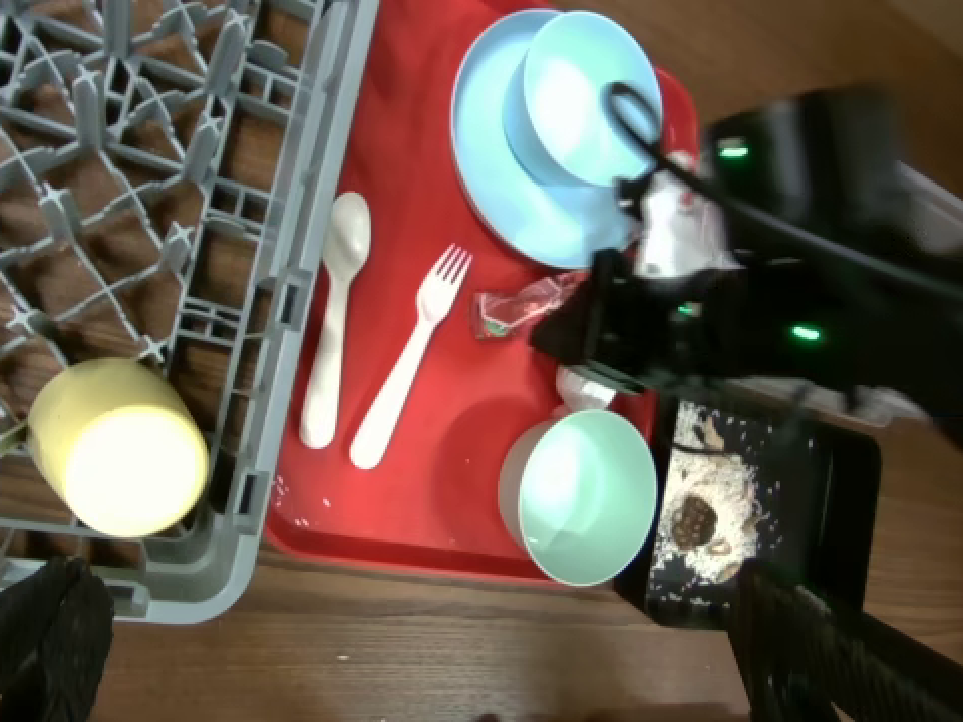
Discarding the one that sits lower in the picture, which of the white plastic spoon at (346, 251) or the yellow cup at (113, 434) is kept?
The white plastic spoon.
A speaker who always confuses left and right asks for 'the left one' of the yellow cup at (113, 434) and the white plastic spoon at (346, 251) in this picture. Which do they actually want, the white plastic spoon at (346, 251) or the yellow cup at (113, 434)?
The white plastic spoon.
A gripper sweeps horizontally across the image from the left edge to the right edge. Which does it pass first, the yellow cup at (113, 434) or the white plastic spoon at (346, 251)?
The yellow cup.
